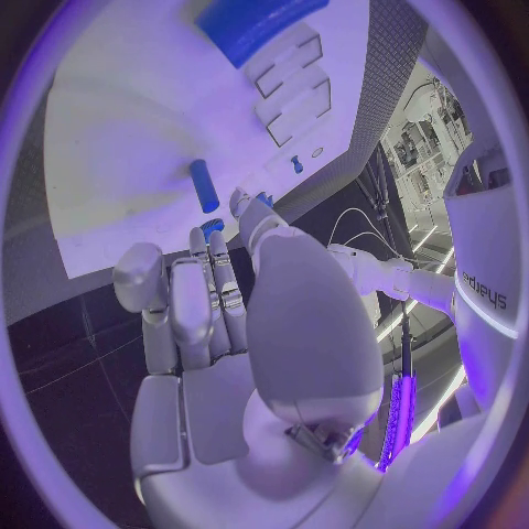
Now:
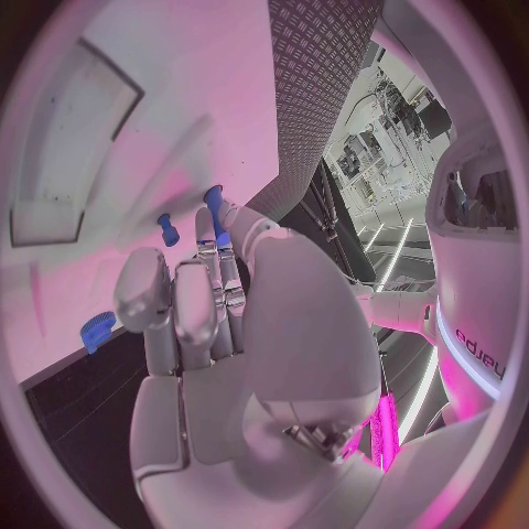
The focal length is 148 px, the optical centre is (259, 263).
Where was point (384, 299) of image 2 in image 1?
[419, 277]
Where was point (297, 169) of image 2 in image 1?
[359, 148]
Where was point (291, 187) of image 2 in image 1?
[353, 163]
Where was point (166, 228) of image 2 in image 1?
[296, 163]
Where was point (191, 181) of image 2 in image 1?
[311, 142]
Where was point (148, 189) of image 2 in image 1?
[297, 139]
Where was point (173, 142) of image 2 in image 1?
[315, 123]
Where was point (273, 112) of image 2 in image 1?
[353, 115]
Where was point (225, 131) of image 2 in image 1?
[332, 122]
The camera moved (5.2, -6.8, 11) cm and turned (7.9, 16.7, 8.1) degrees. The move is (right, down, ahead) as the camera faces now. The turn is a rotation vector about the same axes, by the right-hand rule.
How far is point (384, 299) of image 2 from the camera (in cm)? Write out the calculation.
In image 1: (419, 277)
Lens distortion: too large to triangulate
Depth ≈ 34.8 cm
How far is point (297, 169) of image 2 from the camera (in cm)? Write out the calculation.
In image 1: (359, 148)
Lens distortion: too large to triangulate
Depth ≈ 25.2 cm
